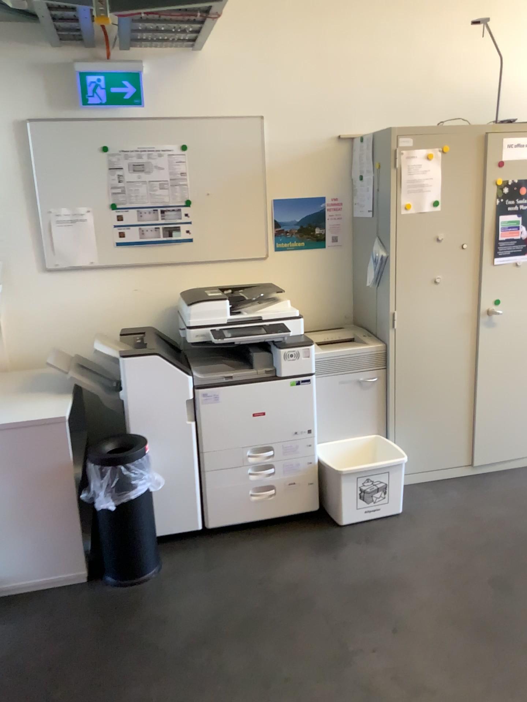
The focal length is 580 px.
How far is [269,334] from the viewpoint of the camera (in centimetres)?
280

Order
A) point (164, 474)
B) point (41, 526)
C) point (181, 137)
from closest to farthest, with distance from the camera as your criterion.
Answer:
point (41, 526), point (164, 474), point (181, 137)

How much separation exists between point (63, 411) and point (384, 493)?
1594 millimetres

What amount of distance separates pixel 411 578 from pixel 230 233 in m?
1.97

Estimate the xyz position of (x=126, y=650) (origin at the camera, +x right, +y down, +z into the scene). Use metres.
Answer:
(-0.50, 1.12, 2.13)

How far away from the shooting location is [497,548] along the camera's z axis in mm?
2623

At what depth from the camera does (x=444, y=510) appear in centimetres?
297

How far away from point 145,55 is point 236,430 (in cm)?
192

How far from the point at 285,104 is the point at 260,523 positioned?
222 cm

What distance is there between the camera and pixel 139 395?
104 inches

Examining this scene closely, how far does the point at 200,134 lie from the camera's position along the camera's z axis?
307cm

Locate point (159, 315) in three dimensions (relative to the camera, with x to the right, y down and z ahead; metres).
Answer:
(-0.58, -0.16, 3.26)

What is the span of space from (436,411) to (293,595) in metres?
1.35

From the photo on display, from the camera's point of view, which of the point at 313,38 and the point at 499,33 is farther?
the point at 499,33

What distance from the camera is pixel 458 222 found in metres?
2.97

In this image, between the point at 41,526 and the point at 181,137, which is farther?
the point at 181,137

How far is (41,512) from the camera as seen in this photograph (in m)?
2.45

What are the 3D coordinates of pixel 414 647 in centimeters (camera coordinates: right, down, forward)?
(54, 109, 208)

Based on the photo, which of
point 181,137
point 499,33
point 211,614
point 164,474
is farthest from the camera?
point 499,33

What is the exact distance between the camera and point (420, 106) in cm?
331

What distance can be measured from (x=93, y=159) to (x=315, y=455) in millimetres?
1889

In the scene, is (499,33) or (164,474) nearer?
(164,474)

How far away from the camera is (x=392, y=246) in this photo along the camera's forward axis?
2.92 metres
